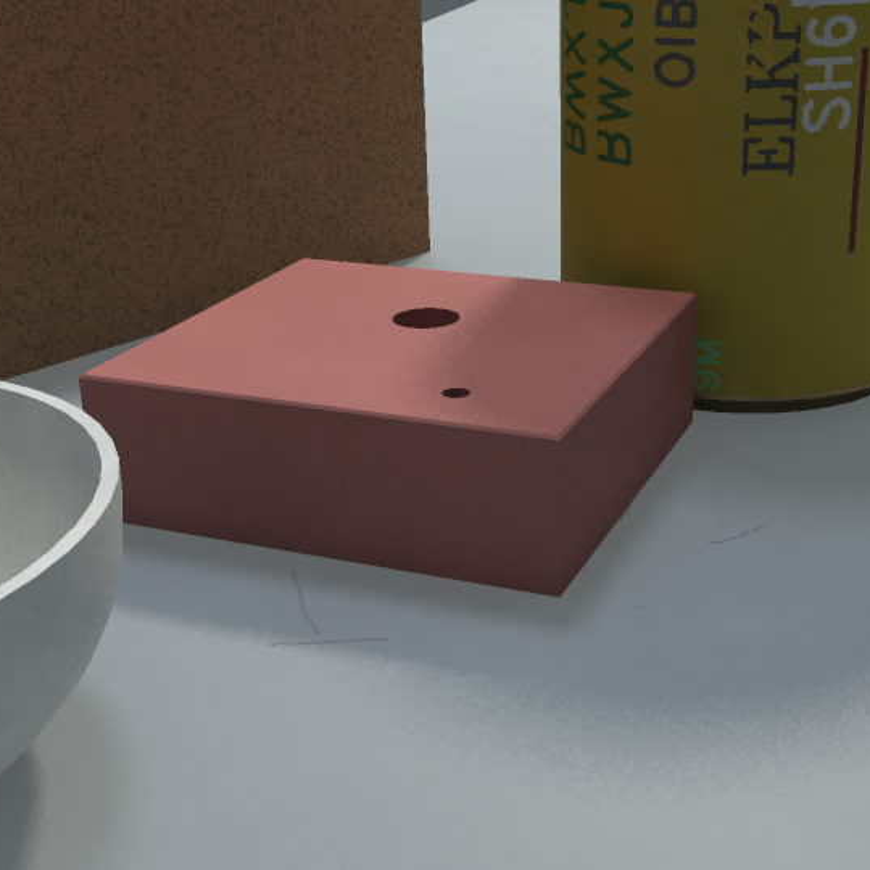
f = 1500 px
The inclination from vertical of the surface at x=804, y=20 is 0 deg.
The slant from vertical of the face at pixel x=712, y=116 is 0 deg.
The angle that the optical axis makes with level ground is 22 deg.
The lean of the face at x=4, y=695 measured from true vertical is 13 deg.
